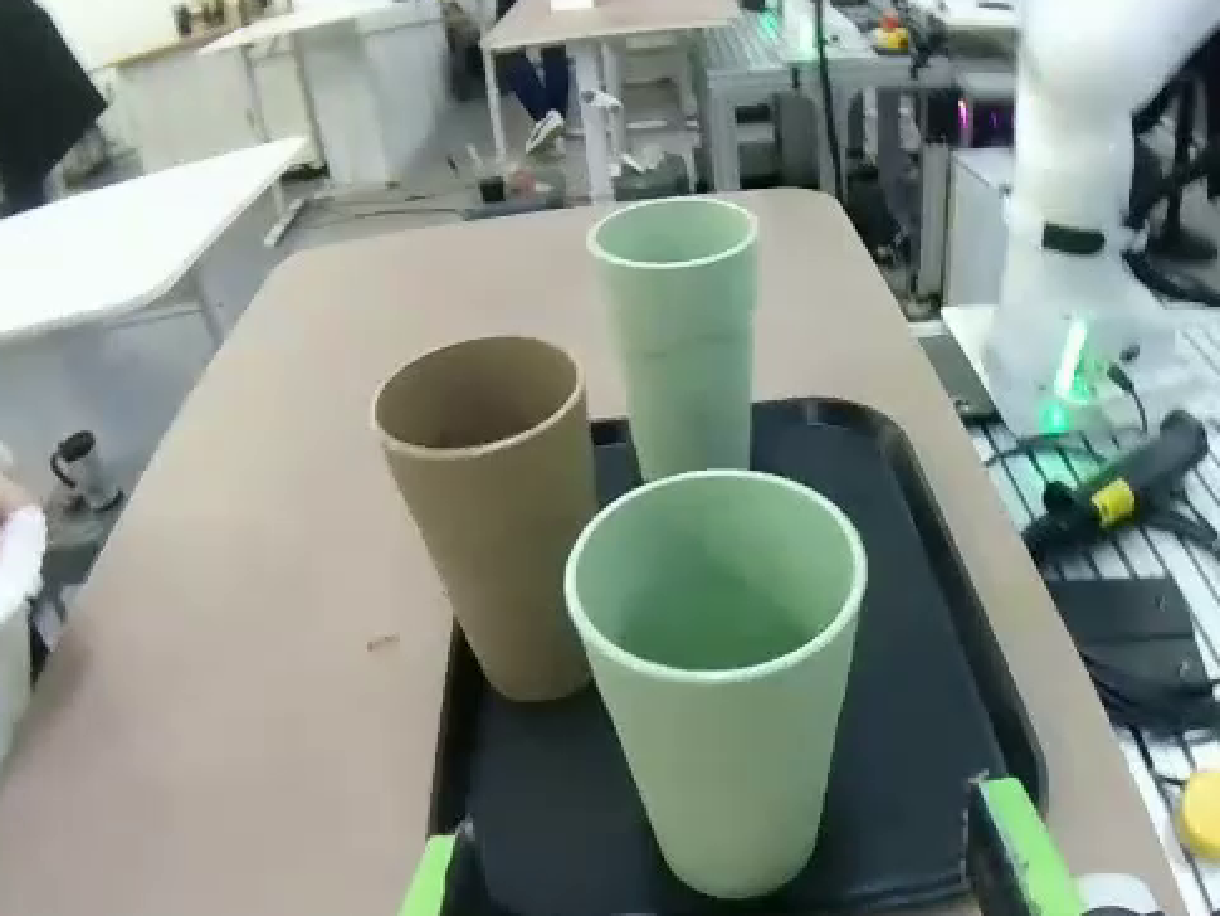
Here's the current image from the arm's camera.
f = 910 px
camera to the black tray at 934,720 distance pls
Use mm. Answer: Approx. 404 mm
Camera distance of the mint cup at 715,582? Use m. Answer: Approx. 0.320 m
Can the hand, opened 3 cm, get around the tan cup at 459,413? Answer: No
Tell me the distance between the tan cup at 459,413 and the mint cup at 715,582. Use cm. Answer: Approx. 14.4 cm
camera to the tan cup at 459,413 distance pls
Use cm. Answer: Approx. 38.1 cm
